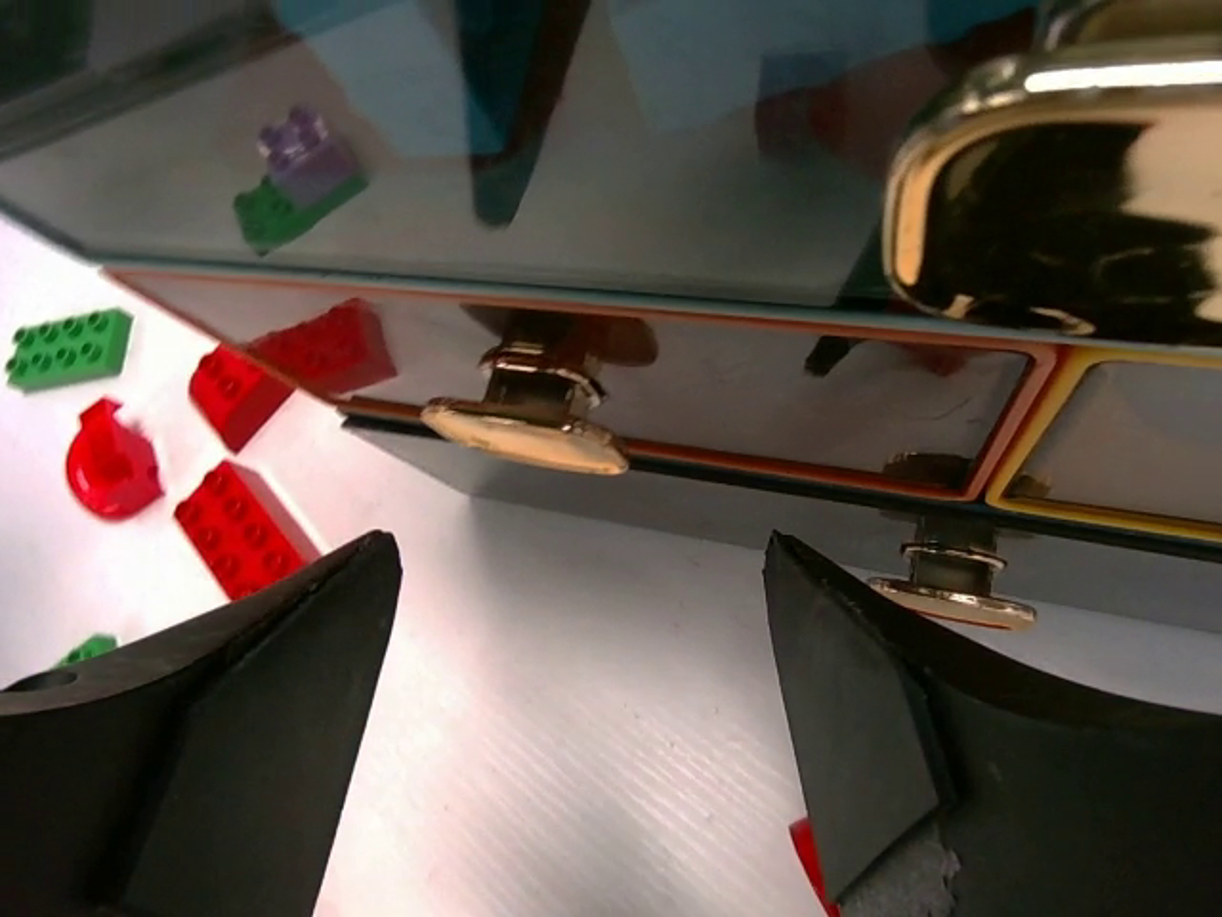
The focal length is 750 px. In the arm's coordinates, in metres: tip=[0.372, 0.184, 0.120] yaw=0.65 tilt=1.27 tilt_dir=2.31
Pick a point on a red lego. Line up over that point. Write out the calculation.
Red lego: at (235, 520)
Spot straight below the gripper: (683, 634)
Error right in the picture: about -0.171 m
Error up in the picture: about 0.047 m
Picture right, in the arm's axes = (cos(yaw), sin(yaw)) = (cos(0.65), sin(0.65)) = (0.796, 0.605)
Picture up, in the arm's axes = (-sin(yaw), cos(yaw)) = (-0.605, 0.796)
Move = error right * picture right + error up * picture up = -0.171 * (0.796, 0.605) + 0.047 * (-0.605, 0.796) = (-0.165, -0.066) m
Target = tip + move = (0.372, 0.184) + (-0.165, -0.066) = (0.207, 0.118) m
Length of the move = sqrt((-0.165)^2 + (-0.066)^2) = 0.178 m
Lined up to begin with (within 0.02 m)? 0.178 >= 0.02, so no
